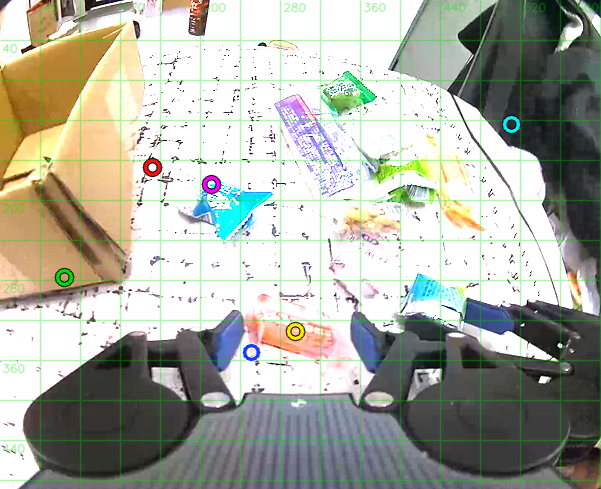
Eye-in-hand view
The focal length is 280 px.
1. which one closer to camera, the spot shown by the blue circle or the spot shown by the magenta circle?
The spot shown by the blue circle.
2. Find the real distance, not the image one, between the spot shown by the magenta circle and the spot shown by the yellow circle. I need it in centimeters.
~9.9 centimeters.
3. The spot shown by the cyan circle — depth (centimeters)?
~26.3 centimeters.
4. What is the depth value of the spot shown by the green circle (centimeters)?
~10.6 centimeters.
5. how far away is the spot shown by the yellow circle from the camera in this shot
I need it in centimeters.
~14.1 centimeters.
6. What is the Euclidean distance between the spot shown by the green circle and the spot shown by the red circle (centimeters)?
~11.5 centimeters.
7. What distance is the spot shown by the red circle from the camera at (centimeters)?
~18.9 centimeters.
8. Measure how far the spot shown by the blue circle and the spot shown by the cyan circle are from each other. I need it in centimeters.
~40.1 centimeters.
